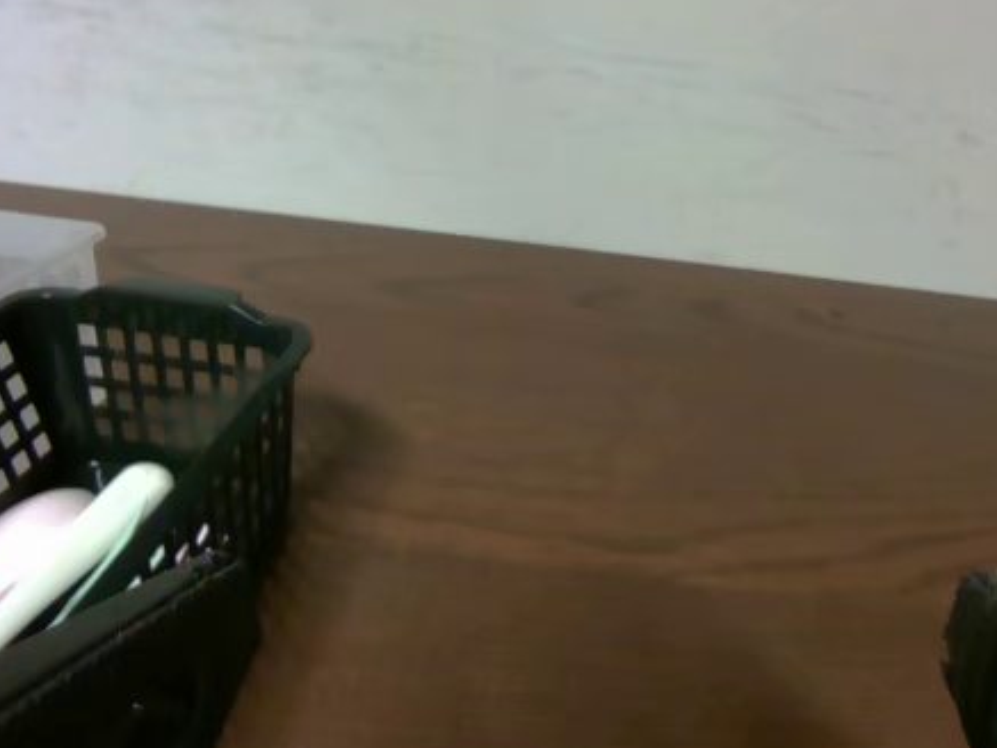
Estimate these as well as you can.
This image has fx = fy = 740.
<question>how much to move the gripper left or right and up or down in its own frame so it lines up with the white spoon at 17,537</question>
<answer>Left: 22.4 cm, down: 11.1 cm.</answer>
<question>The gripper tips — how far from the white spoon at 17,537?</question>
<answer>About 29.3 cm.</answer>
